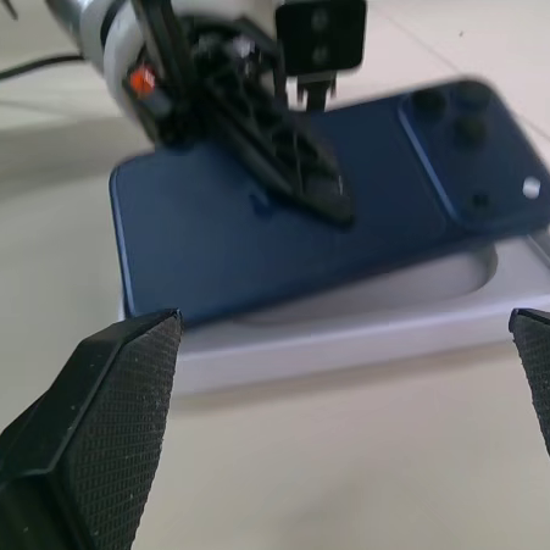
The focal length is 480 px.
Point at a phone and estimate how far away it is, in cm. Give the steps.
Location: (445, 176)
Edge pixels: (119, 254), (528, 140)
Span in pixels = sqrt((528 - 119)^2 + (254 - 140)^2) = 425 px
Actual span ≈ 16.0 cm
Distance from the camera = focal length * actual span / span in pixels = 480 * 16.0 / 425 = 18.1 cm
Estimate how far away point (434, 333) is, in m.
0.179
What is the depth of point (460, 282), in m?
0.202
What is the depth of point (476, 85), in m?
0.197
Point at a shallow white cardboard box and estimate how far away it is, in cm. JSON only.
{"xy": [448, 295], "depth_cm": 19.6}
